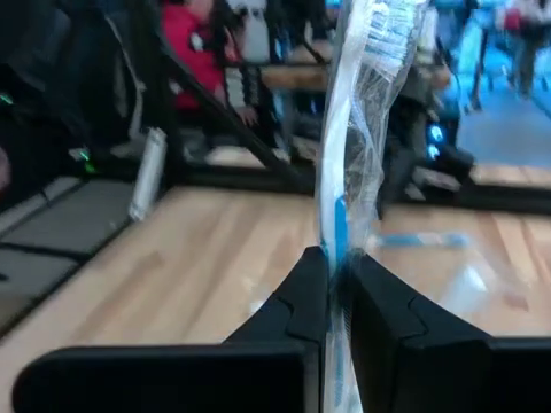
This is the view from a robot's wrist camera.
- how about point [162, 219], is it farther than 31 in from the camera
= No.
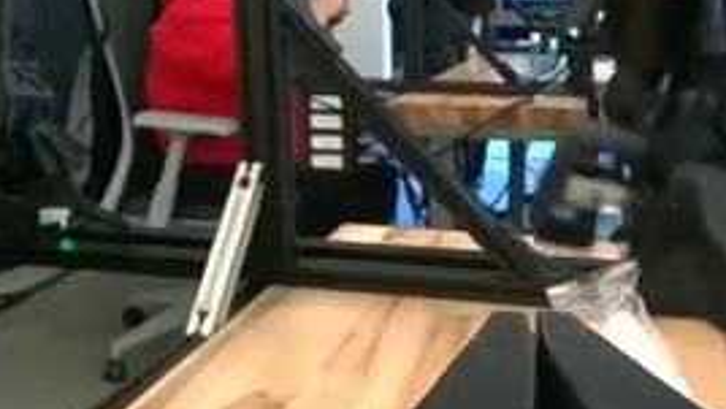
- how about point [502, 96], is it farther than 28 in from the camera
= Yes.
